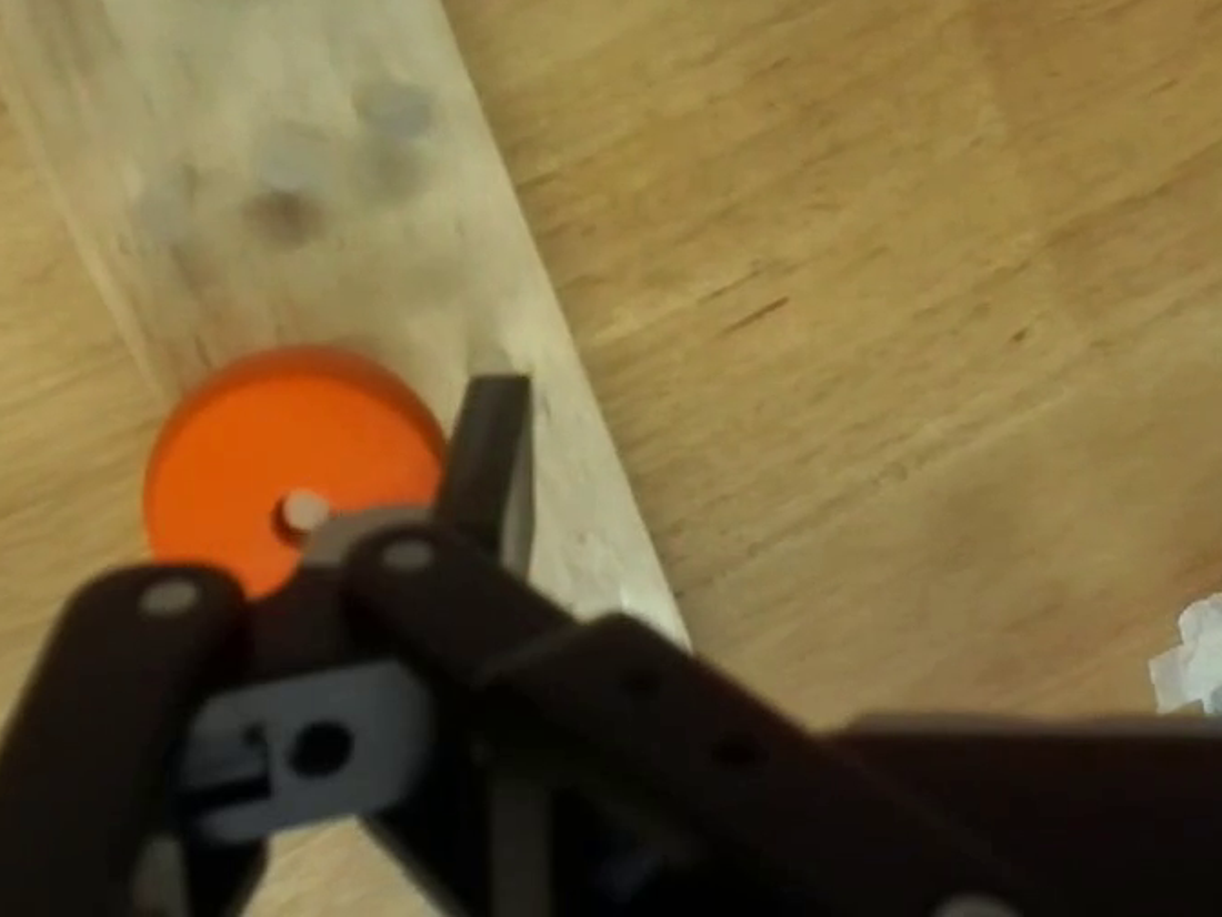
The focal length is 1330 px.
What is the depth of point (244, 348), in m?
0.180
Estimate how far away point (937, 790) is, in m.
0.088
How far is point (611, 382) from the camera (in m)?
0.203
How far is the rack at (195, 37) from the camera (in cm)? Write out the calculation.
Actual size ≈ 5.5 cm
Opposite edges: (56, 207), (445, 9)
Size in pixels = √((445 - 56)² + (207 - 9)²) = 436 px
Depth = focal length · actual size / size in pixels = 1330 · 5.5 / 436 = 16.8 cm
